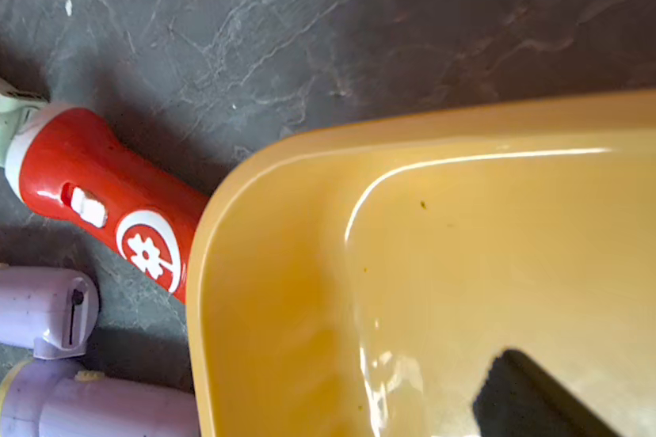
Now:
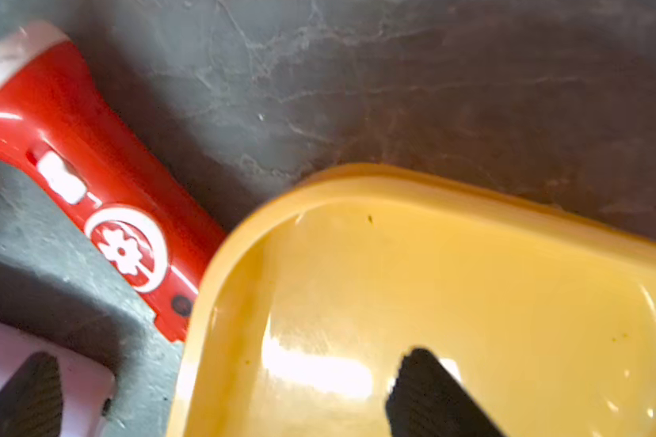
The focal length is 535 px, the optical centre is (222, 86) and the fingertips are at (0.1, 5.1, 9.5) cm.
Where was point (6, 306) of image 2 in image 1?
[133, 365]
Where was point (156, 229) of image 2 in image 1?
[163, 221]
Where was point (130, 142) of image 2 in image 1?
[138, 167]
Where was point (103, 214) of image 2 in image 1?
[122, 225]
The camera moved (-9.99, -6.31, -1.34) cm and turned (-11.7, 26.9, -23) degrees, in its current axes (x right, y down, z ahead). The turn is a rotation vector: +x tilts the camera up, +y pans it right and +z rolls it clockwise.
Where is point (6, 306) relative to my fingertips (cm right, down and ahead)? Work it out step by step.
In image 1: (133, 365)
Lens distortion: small
Corrected for the turn = (133, 365) rotated by (11.7, -26.9, 23) degrees = (-254, 171)
Parallax in x = -254 - 6 = -260 px
Pixels from centre = -254 - 222 = -476 px
Depth = (focal length * move right - pixels from centre * move ahead) / parallax = (535 * (-9.99) - (-476) * (-1.34)) / (-260) = (-5344.65 - 637.84) / (-260) = -5982.49 / (-260) = 23.0 cm
Right of the camera ~ -9.3 cm
Down from the camera ~ 8.9 cm
From the fingertips = (right, down, depth) - fingertips = (-9.3, 8.9, 23.0) - (0.1, 5.1, 9.5) = (-9.4, 3.8, 13.5) cm
Is that point where the fingertips would close? no
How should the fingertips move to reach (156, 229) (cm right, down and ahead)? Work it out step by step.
In image 1: (163, 221)
Lens distortion: small
Corrected for the turn = (163, 221) rotated by (11.7, -26.9, 23) degrees = (-153, 29)
Parallax in x = -153 - 156 = -309 px
Pixels from centre = -153 - 222 = -375 px
Depth = (focal length * move right - pixels from centre * move ahead) / parallax = (535 * (-9.99) - (-375) * (-1.34)) / (-309) = (-5344.65 - 502.5) / (-309) = -5847.15 / (-309) = 18.9 cm
Right of the camera ~ -2.3 cm
Down from the camera ~ 4.7 cm
From the fingertips = (right, down, depth) - fingertips = (-2.3, 4.7, 18.9) - (0.1, 5.1, 9.5) = (-2.4, -0.4, 9.4) cm
Is that point where the fingertips would close? no
